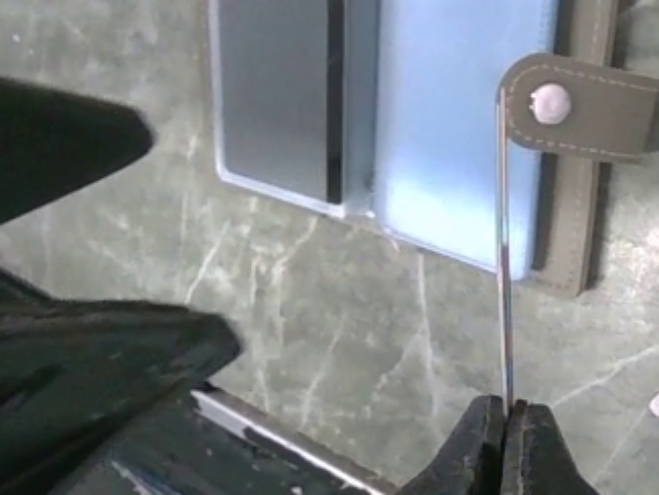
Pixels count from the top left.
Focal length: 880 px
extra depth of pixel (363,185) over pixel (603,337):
4.4 cm
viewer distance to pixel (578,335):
24.2 cm
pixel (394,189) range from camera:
26.9 cm
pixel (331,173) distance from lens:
28.2 cm
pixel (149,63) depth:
36.0 cm
